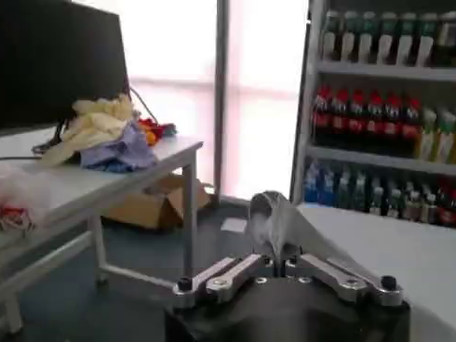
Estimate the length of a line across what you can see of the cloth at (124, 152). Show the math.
Physical size ≈ 14.0 cm
Edges: (98, 168), (145, 141)
Size in the image = √((145 - 98)² + (168 - 141)²) = 54 px
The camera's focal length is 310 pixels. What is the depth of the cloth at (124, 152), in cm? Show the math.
Depth = focal length · physical size / size in the image = 310 · 14.0 / 54 = 80.4 cm
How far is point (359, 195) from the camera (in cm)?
135.2
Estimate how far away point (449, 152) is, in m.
1.22
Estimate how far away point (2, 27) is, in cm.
68.9
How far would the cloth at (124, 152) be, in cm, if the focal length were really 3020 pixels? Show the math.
Depth = focal length · physical size / size in the image = 3020 · 14.0 / 54 = 783.0 cm
